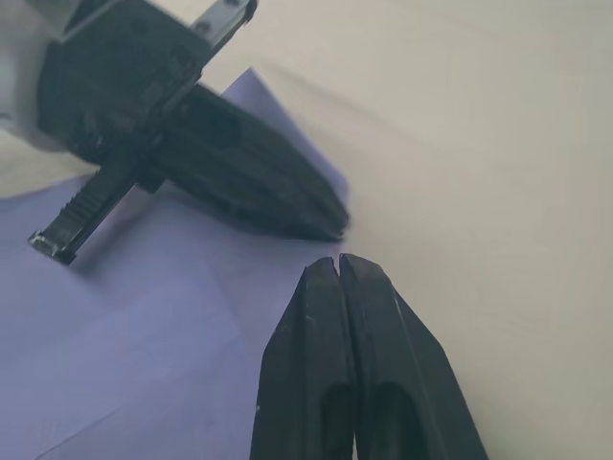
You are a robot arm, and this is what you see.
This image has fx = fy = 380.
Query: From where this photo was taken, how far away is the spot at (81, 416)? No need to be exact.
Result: About 11cm.
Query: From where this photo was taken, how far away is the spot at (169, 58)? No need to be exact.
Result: About 12cm.
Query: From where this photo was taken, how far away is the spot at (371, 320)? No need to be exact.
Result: About 7cm.
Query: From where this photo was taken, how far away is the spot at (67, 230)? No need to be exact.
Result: About 12cm.
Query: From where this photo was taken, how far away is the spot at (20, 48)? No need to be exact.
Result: About 10cm.
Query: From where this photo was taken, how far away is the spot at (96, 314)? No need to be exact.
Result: About 12cm.
